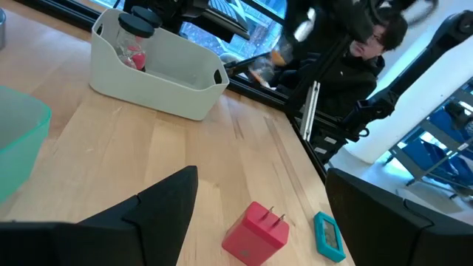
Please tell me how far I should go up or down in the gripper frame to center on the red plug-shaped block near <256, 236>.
The gripper should go 0.112 metres down.
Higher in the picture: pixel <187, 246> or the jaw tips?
In the picture, the jaw tips appear higher than pixel <187, 246>.
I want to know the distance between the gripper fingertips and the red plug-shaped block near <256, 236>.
My estimate: 0.140 metres.
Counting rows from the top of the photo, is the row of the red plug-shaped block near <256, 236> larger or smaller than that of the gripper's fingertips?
The row number is larger for the red plug-shaped block near <256, 236>.
